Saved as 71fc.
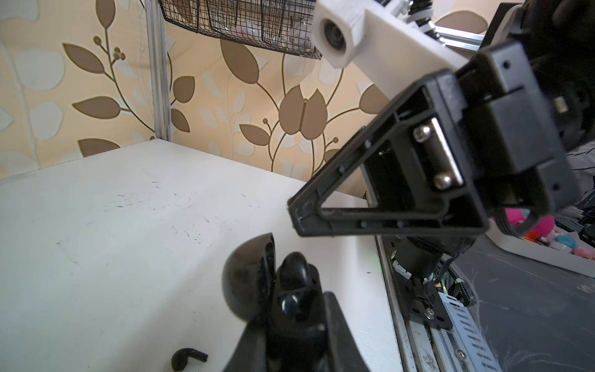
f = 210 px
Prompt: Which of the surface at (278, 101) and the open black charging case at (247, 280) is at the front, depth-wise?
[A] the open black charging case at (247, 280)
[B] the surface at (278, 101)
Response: A

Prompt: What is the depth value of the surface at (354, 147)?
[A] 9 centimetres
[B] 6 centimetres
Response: A

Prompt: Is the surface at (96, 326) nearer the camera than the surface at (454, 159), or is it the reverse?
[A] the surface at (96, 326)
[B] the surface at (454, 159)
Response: B

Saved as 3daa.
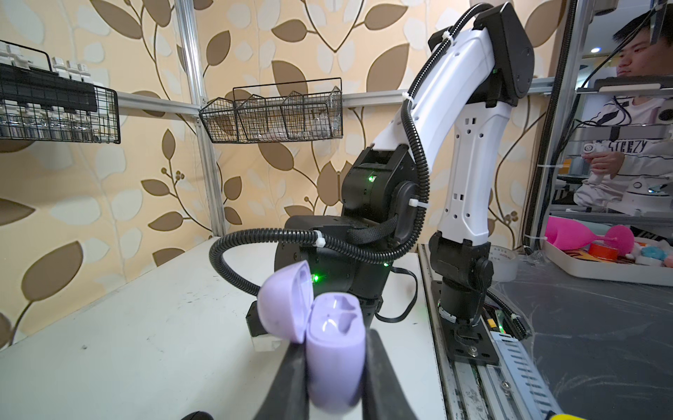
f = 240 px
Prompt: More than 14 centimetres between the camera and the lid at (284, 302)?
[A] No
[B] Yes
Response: A

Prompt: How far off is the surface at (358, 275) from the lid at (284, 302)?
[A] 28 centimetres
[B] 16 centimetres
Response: B

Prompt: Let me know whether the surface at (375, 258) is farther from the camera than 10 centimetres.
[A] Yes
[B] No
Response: A

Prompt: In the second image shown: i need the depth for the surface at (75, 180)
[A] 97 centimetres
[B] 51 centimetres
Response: B

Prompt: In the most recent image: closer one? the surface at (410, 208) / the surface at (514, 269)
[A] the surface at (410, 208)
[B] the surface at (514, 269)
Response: A

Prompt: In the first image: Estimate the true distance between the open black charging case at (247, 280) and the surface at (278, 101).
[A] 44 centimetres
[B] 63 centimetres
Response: B

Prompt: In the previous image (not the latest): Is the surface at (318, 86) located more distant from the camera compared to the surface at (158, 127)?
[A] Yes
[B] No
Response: B

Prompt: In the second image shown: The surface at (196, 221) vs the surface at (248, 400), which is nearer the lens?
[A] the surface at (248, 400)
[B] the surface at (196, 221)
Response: A

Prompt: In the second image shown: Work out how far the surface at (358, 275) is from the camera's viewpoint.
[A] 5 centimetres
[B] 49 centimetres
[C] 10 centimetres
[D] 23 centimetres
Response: D

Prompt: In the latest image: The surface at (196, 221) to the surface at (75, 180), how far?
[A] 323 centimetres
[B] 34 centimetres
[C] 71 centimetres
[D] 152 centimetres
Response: B

